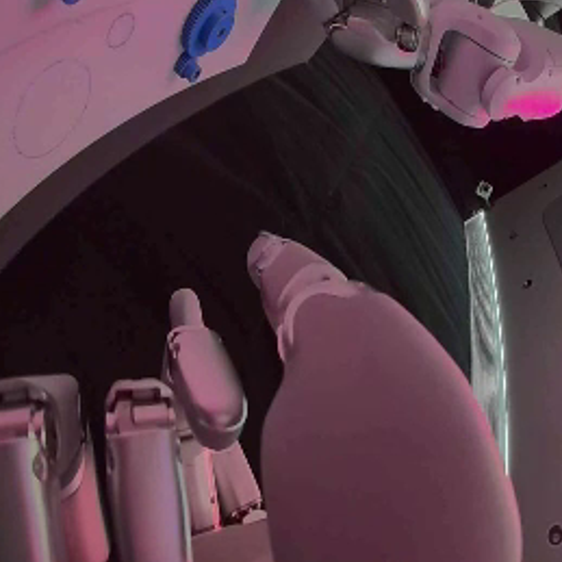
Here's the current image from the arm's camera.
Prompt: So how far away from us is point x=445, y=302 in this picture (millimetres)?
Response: roughly 1640 mm

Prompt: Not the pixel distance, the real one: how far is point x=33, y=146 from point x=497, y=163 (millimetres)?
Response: roughly 3383 mm

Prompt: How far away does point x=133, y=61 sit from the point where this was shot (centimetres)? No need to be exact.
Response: roughly 20 cm

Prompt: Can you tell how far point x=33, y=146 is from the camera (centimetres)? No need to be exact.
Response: roughly 16 cm

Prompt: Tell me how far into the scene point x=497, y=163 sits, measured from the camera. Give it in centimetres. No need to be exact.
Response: roughly 244 cm

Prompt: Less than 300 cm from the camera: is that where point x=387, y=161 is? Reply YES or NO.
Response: YES

